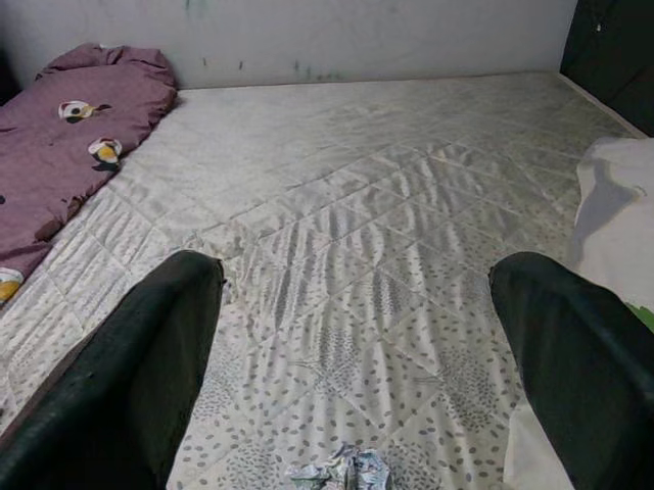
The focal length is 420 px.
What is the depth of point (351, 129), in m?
1.070
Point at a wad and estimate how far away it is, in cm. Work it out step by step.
Position in the image: (341, 472)
Endpoints: (289, 467), (388, 467)
Apparent size = 388 - 289 = 99 px
Real size ≈ 9.8 cm
Depth = focal length × real size / apparent size = 420 × 9.8 / 99 = 41.6 cm
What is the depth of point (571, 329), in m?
0.074
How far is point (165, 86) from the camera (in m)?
1.257
